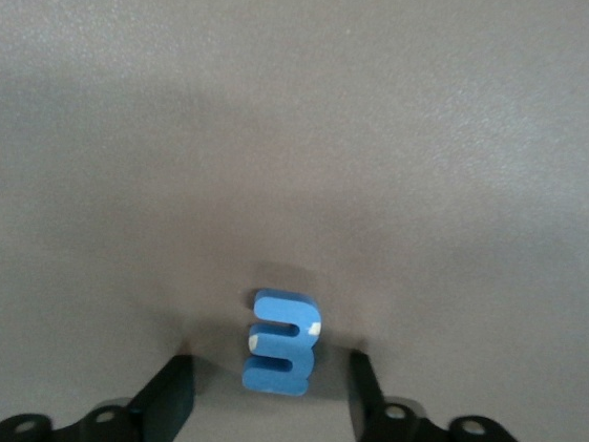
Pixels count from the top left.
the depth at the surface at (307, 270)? 14.0 centimeters.
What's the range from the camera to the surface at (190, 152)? 13.1 centimeters.
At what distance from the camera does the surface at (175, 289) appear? 14.0 centimeters.
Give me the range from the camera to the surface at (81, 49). 12.4 centimeters.
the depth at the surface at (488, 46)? 12.8 centimeters.
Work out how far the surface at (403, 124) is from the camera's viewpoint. 13.2 centimeters.
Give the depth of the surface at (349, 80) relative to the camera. 12.8 centimeters.
